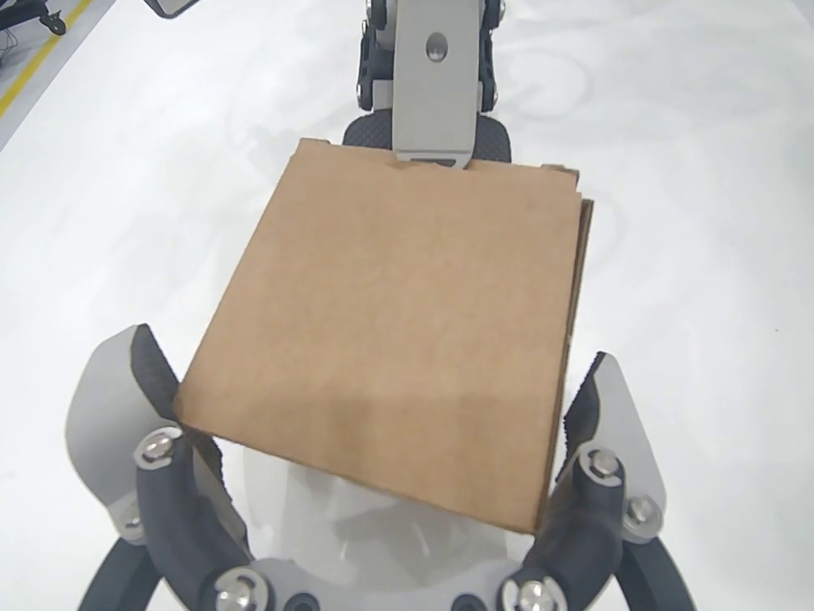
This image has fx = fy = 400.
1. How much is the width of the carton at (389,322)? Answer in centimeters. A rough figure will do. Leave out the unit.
9
